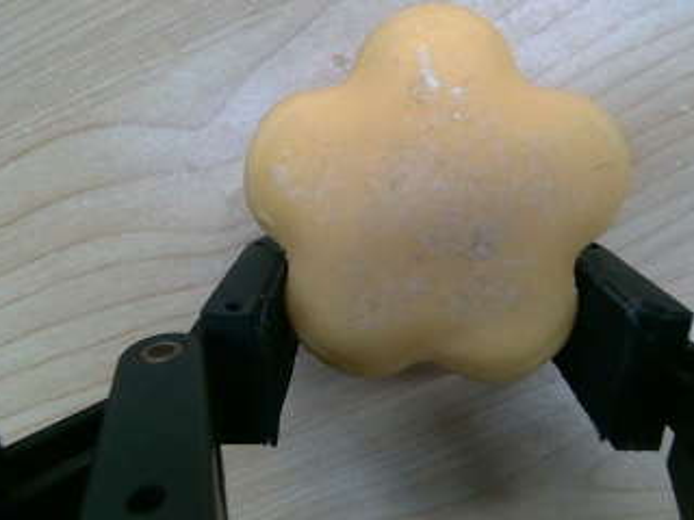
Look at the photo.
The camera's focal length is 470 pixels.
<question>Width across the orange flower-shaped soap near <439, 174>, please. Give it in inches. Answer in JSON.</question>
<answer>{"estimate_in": 2.4}</answer>
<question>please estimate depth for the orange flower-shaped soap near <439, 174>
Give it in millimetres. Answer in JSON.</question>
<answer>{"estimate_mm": 73}</answer>
